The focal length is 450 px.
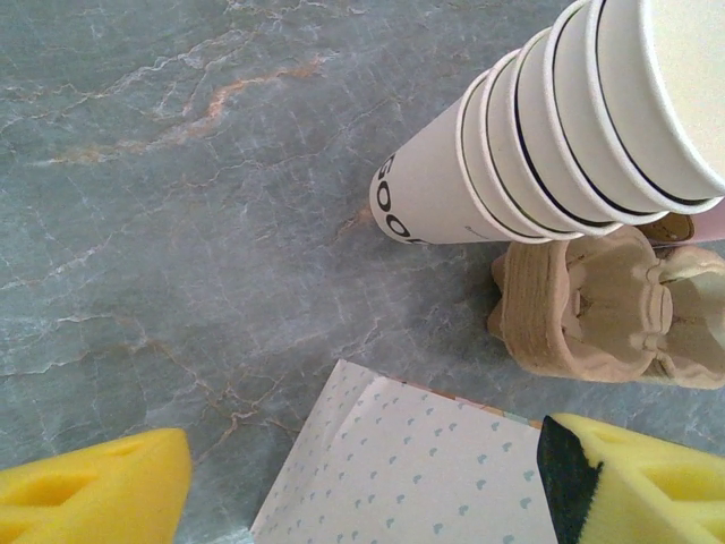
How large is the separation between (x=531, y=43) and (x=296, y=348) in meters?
0.199

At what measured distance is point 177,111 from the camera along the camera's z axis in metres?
0.251

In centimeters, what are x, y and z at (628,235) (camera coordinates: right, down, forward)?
(18.1, -2.5, 29.6)

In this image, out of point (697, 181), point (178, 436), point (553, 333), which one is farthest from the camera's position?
point (553, 333)

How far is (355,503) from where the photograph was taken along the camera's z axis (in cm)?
18.4

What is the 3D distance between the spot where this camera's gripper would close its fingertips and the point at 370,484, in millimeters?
103

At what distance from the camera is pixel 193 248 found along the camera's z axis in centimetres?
25.0

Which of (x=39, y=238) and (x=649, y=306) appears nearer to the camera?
(x=39, y=238)

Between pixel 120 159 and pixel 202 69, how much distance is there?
0.072 metres

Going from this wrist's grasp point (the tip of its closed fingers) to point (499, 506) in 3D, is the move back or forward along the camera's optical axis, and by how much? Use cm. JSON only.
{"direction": "forward", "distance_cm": 3.5}

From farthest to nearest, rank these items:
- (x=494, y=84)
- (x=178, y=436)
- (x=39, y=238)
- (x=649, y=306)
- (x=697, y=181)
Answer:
(x=649, y=306), (x=39, y=238), (x=494, y=84), (x=697, y=181), (x=178, y=436)

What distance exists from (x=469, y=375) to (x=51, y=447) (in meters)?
0.259

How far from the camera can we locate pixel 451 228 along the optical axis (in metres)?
0.236

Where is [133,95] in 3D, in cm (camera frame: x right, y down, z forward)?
(-12.2, -9.7, 24.2)

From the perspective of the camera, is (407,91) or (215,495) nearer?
(215,495)

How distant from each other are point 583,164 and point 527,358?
0.163 metres

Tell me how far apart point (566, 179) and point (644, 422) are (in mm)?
363

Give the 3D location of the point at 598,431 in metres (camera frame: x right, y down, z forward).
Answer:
(0.044, 0.029, 0.081)

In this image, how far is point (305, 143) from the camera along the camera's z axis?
285 mm

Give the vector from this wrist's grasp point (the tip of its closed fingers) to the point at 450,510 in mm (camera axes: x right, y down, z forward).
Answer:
(29, 41, 47)

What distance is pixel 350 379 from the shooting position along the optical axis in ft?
0.832

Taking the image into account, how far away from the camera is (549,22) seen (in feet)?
1.305

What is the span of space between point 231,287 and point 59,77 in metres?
0.139

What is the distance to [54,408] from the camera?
21.6 cm

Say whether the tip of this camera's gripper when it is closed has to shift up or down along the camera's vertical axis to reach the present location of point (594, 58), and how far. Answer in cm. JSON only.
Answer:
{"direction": "up", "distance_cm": 10.0}

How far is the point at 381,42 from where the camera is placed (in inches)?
12.42

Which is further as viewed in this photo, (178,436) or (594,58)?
(594,58)
